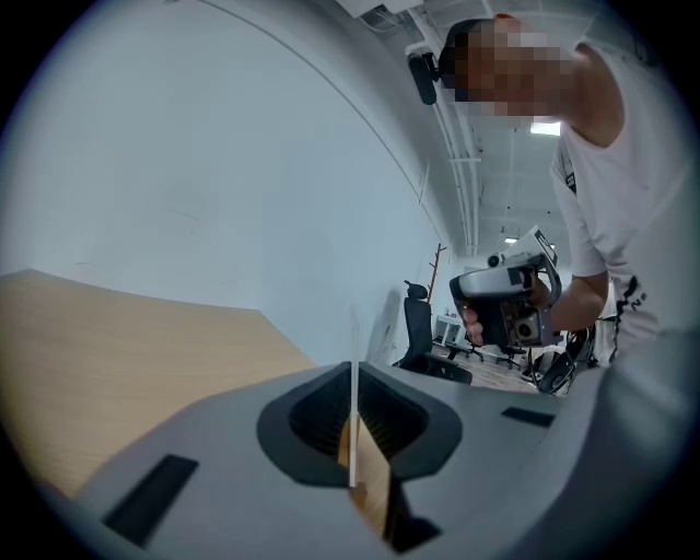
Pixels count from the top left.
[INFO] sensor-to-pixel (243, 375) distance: 10.7 inches.
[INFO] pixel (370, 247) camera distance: 46.8 inches.
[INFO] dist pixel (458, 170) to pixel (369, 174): 59.2 inches.
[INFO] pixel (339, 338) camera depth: 44.3 inches.
